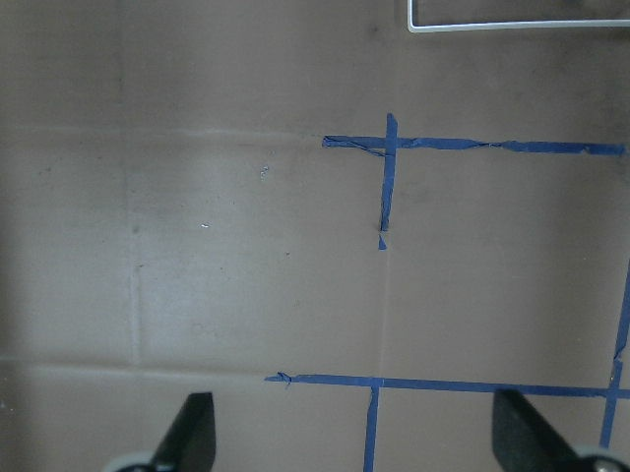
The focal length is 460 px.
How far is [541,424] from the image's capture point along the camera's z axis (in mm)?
121

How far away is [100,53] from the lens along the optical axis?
423 millimetres

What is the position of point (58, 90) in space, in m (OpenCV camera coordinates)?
(-0.244, -0.137, 0.431)

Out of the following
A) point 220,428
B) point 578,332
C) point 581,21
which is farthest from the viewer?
point 220,428

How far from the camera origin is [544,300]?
448mm

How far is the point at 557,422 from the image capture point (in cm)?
46.9

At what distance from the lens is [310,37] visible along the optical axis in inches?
16.29

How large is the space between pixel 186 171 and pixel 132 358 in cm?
20.5

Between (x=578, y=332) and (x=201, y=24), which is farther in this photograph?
(x=578, y=332)

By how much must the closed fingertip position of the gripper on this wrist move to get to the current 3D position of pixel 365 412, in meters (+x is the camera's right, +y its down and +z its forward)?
(0.039, 0.127, 0.317)

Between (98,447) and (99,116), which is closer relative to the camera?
(99,116)

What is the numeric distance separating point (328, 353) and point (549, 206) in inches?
10.15

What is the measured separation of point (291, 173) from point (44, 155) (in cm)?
24.1

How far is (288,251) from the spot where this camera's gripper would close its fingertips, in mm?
295

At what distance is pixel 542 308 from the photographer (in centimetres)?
44.9

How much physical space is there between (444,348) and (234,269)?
0.225m

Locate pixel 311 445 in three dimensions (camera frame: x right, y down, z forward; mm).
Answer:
(-6, 224, 487)

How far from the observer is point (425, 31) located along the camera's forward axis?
40.5 centimetres

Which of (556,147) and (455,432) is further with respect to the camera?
(455,432)

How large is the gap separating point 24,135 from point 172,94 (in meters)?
0.152

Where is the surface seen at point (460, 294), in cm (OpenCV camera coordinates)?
(14.1, 5.8, 45.0)

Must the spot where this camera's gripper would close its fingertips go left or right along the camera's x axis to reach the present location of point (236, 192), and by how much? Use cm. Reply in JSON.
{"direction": "left", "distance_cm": 8.9}

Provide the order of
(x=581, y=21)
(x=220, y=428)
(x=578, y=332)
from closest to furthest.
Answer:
(x=581, y=21) < (x=578, y=332) < (x=220, y=428)

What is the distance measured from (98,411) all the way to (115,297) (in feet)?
0.433

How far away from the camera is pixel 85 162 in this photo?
0.442 m

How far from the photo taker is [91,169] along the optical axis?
1.453ft

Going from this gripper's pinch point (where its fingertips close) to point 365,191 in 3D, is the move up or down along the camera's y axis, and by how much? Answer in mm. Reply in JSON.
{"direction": "up", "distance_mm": 100}
